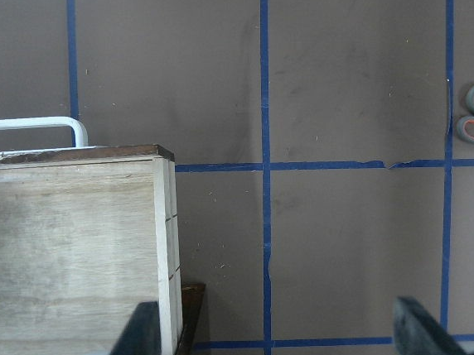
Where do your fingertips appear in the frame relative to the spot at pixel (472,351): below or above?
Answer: above
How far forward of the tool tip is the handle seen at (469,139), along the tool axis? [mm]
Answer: 339 mm
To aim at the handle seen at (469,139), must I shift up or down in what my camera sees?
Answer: up
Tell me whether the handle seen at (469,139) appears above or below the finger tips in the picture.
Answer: above
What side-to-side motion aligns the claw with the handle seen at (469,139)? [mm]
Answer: right 270 mm
